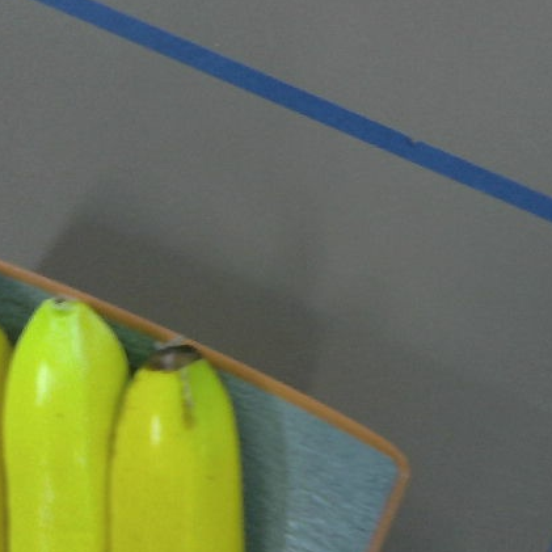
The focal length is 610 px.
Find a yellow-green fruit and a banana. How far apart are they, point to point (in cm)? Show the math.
Yellow-green fruit: at (67, 378), depth: about 18.5 cm
Banana: at (175, 487), depth: about 18.6 cm
Difference in the image plane: about 4.7 cm
Depth difference = 18.6 - 18.5 = 0.1 cm
Total distance = sqrt(difference in the image plane^2 + depth difference^2) = sqrt(4.7^2 + 0.1^2) = 4.7 cm
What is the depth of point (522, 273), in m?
0.274
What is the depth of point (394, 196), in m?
0.272
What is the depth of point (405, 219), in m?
0.272
